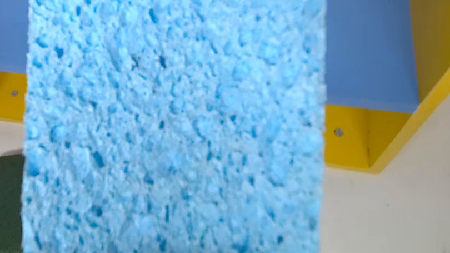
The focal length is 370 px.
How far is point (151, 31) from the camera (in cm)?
8.7
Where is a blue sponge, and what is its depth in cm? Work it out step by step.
Pixel: (174, 117)
Endpoints: (26, 157), (323, 168)
Apparent size = sqrt((323 - 26)^2 + (168 - 157)^2) = 297 px
Real size ≈ 6.9 cm
Distance = focal length * real size / apparent size = 370 * 6.9 / 297 = 8.6 cm
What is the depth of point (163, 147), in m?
0.087
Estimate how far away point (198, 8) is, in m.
0.087
